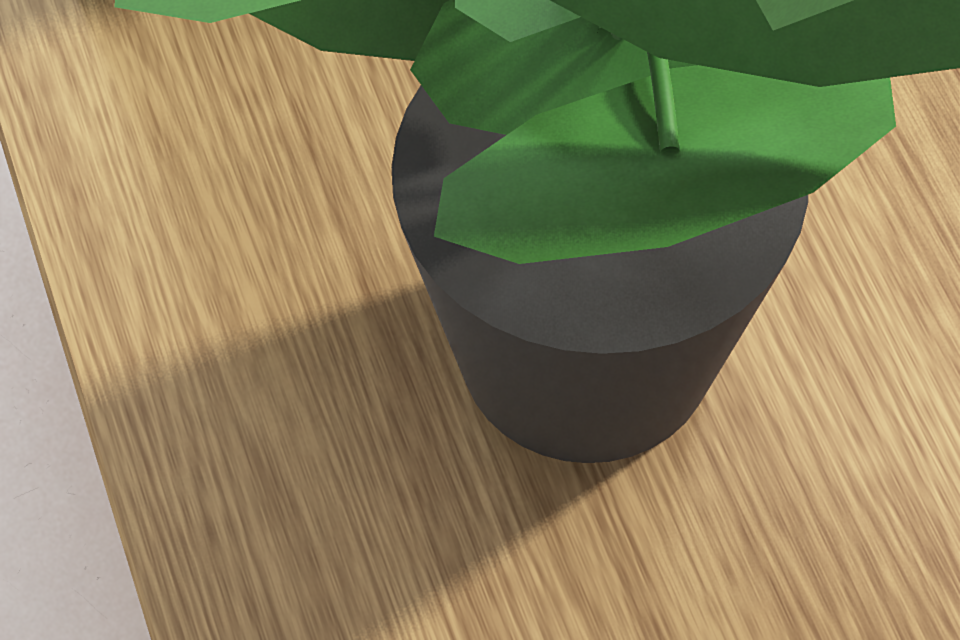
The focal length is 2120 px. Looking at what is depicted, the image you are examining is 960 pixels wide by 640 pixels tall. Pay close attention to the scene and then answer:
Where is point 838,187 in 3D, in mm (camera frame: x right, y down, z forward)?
(123, -45, 728)

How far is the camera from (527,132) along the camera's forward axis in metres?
0.427

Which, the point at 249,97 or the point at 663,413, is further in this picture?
the point at 249,97

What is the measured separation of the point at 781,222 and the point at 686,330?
4.5cm

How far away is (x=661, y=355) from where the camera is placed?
58.5cm

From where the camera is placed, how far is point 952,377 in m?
0.692

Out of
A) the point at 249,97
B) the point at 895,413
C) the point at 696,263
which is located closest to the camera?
the point at 696,263

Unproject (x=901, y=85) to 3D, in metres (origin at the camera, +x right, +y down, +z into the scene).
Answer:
(0.149, -0.083, 0.749)

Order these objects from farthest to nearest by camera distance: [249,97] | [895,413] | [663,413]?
[249,97]
[895,413]
[663,413]

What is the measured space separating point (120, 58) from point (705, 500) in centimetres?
26.4

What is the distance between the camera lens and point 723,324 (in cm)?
58.4

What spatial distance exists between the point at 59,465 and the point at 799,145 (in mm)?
999

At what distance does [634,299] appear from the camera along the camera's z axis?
0.584 meters

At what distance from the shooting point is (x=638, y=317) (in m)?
0.581

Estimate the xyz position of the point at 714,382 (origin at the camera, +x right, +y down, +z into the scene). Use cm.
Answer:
(7.6, 2.0, 69.2)

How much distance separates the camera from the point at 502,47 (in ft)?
1.740

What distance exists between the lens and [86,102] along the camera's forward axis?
748 mm

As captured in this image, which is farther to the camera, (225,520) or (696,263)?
(225,520)

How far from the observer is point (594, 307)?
583 millimetres

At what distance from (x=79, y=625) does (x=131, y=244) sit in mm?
629

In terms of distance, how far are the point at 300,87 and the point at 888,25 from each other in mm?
381

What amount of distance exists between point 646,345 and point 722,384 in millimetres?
120

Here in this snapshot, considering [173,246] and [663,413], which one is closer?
[663,413]
